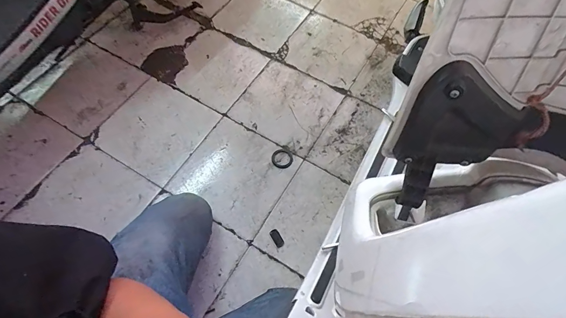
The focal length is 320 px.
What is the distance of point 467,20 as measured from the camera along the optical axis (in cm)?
27.7

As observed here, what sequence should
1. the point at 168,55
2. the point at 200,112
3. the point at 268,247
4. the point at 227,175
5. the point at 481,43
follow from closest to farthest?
1. the point at 481,43
2. the point at 268,247
3. the point at 227,175
4. the point at 200,112
5. the point at 168,55

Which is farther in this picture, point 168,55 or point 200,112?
point 168,55

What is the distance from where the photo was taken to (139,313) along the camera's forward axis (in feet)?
0.90

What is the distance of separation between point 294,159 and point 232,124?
0.762ft

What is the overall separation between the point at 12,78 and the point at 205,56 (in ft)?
2.01

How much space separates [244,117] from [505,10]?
826 millimetres

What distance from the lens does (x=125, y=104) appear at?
3.396ft

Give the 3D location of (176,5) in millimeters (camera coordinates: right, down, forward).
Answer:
(-443, -640, 1337)

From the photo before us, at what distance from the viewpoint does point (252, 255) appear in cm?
84.8

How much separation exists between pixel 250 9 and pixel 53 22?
65.4 cm

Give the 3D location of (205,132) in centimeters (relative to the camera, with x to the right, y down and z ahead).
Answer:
(-24.4, -8.4, 101.2)

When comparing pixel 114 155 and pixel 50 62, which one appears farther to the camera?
pixel 50 62

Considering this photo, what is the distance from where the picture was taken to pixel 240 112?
105.2 centimetres

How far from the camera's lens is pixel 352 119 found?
1055 millimetres

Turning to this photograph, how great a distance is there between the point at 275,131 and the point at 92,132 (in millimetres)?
559

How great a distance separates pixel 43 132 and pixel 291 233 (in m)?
0.81

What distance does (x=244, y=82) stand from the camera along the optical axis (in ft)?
3.61

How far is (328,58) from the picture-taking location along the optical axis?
1.18m

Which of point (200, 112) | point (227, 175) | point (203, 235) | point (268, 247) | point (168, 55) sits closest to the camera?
point (203, 235)

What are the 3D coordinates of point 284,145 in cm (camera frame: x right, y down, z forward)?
(0.4, -4.1, 100.4)

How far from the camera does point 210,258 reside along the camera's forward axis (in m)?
0.83

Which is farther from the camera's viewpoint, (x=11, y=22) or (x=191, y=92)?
(x=191, y=92)
